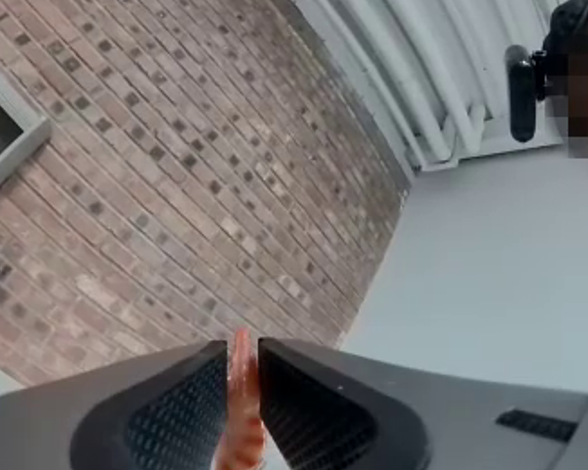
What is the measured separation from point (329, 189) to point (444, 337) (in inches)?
31.07

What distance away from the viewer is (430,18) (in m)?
1.16

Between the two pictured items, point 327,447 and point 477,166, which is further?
point 477,166

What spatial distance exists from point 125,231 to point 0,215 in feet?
1.06

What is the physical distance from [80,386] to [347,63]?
5.201 ft

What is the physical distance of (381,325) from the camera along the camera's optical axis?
1.24 m

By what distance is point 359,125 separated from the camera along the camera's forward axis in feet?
4.41

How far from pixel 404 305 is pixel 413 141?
846 millimetres

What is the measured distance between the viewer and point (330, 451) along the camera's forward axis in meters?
0.07

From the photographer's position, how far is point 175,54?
2.295 ft

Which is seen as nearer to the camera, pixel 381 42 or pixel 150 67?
pixel 150 67

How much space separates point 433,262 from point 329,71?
1.06 meters

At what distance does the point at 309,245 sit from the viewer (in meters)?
1.09

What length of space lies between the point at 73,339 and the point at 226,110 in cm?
83.0

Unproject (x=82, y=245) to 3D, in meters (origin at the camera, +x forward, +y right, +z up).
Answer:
(0.558, -0.527, -0.036)

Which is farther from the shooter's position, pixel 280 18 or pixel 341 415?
pixel 280 18

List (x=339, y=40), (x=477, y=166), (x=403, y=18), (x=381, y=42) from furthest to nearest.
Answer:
(x=477, y=166) → (x=339, y=40) → (x=381, y=42) → (x=403, y=18)

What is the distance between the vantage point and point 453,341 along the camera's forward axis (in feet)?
3.44

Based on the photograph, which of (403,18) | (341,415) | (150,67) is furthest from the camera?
(403,18)

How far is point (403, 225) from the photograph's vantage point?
1.56m

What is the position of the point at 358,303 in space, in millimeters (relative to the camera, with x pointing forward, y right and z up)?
(1321, 313, -331)

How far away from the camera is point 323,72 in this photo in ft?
3.84

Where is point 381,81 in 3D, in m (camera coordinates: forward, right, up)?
(1.217, 0.450, 0.737)
